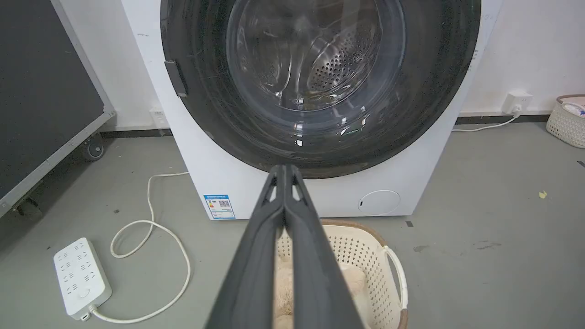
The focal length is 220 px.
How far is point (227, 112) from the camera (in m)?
0.427
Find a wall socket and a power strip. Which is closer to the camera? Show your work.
Wall socket: at (518, 98), depth: about 93.3 cm
Power strip: at (86, 289), depth: about 53.9 cm
Comparison: 53.9 < 93.3
Closer: power strip
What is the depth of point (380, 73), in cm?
42.6
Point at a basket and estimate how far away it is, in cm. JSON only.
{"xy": [362, 250], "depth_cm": 50.2}
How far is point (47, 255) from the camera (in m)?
0.651
